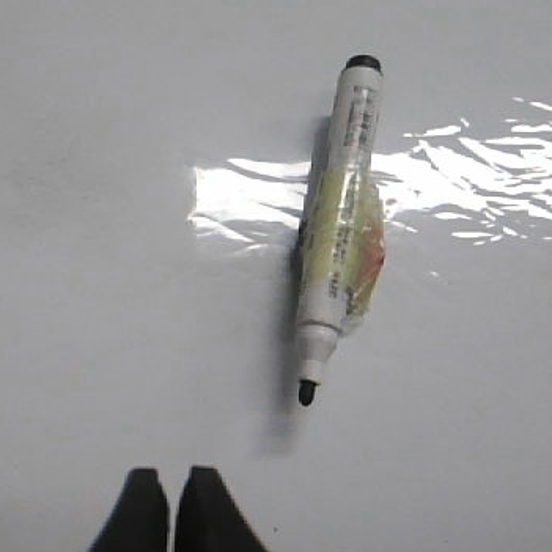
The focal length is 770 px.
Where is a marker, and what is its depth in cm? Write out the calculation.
Location: (345, 228)
Endpoints: (304, 228), (383, 233)
Apparent size = √((383 − 304)² + (233 − 228)²) = 79 px
True size ≈ 2.8 cm
Depth = focal length × true size ÷ apparent size = 770 × 2.8 ÷ 79 = 27.3 cm
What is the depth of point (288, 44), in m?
0.311
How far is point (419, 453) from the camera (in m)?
0.257
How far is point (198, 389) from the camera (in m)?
0.262
